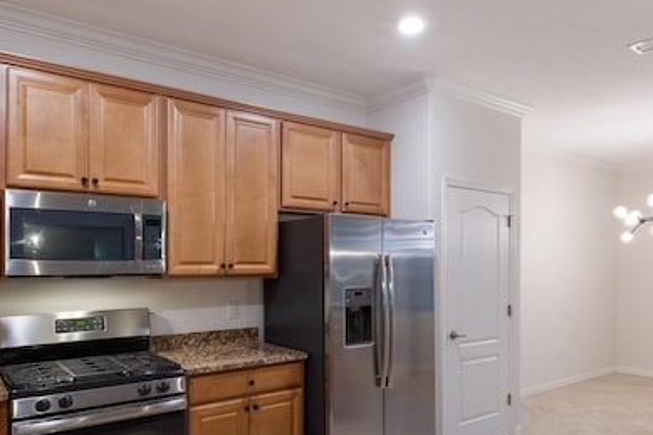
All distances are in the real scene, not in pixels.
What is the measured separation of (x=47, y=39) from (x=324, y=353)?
7.56 feet

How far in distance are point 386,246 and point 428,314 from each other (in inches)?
23.3

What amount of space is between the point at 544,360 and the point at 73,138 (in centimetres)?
521

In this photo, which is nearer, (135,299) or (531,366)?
(135,299)

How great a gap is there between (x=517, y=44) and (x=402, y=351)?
2004 mm

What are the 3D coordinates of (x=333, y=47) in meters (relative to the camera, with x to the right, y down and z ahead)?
(0.05, -1.02, 3.33)

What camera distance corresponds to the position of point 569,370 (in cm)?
614

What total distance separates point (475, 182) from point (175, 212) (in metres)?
2.23

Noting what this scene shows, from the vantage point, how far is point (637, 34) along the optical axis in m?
3.03

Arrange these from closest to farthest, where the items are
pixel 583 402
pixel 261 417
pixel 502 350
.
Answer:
pixel 261 417 → pixel 502 350 → pixel 583 402

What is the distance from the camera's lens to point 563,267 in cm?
608

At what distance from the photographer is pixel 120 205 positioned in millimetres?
2857

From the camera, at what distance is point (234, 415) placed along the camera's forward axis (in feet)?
9.70

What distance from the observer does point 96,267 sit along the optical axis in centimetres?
278

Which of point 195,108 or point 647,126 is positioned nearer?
point 195,108

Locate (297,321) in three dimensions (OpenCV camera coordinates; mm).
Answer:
(-173, 655, 3339)

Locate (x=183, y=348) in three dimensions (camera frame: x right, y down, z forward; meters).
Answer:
(-0.89, 0.82, 3.36)

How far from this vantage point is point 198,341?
342cm

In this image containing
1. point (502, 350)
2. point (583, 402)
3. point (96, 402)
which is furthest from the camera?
point (583, 402)

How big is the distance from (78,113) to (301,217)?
1.47 metres

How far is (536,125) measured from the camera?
499cm

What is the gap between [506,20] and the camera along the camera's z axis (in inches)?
115

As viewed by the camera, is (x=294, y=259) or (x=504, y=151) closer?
(x=294, y=259)
